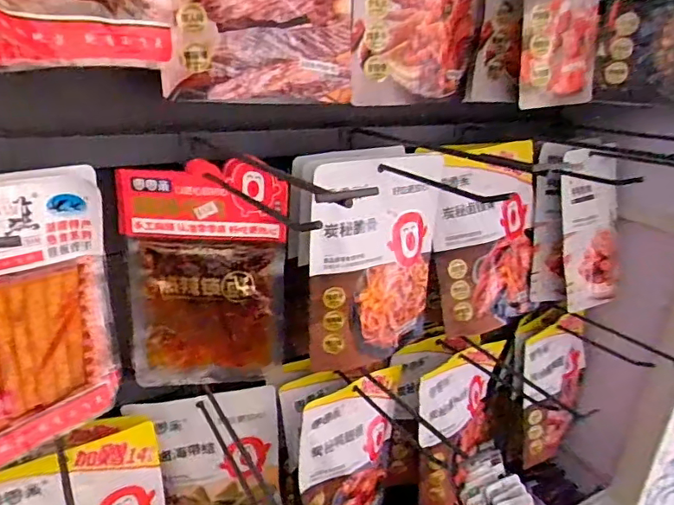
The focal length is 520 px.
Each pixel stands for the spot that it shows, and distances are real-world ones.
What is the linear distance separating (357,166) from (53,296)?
1.043 ft

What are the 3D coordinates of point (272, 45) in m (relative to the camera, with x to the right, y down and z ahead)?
(-0.056, -0.178, 0.445)

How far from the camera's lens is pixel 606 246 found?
78.8 cm

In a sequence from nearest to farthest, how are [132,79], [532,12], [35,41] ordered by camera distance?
[35,41]
[132,79]
[532,12]

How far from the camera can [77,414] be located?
50.6cm

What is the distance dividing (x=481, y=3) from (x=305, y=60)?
0.763 ft

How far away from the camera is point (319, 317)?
1.914ft

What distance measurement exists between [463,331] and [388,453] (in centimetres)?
21.0

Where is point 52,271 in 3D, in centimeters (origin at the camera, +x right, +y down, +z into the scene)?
(-24.7, 1.6, 45.0)

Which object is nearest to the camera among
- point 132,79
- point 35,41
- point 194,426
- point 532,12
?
point 35,41

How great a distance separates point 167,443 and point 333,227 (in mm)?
323

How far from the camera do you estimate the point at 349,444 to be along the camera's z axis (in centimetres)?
65.4

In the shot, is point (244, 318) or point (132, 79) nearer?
point (132, 79)

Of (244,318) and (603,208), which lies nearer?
(244,318)

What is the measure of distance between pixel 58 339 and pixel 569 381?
0.774m

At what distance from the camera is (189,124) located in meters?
0.511

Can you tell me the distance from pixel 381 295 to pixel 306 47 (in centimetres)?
28.8

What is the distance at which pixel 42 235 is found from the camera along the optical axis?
43.3 centimetres

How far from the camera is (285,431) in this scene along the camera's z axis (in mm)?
634

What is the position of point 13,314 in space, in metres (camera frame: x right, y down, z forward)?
(-0.272, 0.052, 0.437)

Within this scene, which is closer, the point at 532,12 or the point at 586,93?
the point at 532,12

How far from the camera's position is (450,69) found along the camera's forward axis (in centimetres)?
54.8

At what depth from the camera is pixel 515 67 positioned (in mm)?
569
